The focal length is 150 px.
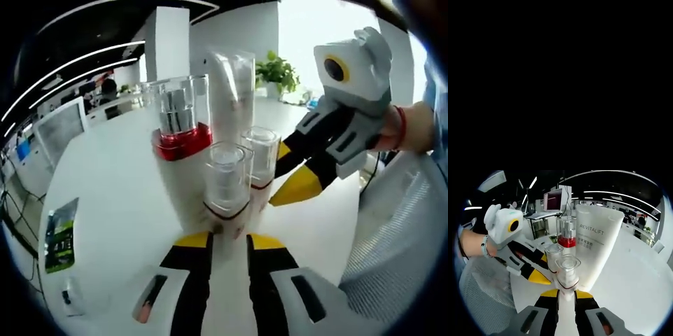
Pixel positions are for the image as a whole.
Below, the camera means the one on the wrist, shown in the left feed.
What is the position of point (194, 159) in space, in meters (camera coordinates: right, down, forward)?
(-0.021, -0.005, 0.093)

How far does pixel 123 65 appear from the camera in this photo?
3183 millimetres

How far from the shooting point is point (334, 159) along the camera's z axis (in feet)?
0.32

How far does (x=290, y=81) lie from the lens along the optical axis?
885 mm

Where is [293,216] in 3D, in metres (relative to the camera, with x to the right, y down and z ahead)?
(0.093, 0.067, 0.186)

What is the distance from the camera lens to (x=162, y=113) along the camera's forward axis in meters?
0.08

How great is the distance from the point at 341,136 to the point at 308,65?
100.61 inches

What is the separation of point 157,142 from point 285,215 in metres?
0.18

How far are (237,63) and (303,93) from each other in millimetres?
1207

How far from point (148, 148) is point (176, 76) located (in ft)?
9.22

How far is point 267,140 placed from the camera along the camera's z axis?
10.7 cm

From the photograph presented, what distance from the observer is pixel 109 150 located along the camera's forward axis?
352 millimetres

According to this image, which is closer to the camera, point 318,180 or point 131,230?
point 318,180

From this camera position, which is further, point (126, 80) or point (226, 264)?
point (126, 80)

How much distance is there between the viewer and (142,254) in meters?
0.14

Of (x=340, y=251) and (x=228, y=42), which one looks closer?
(x=340, y=251)

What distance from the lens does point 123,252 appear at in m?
0.13
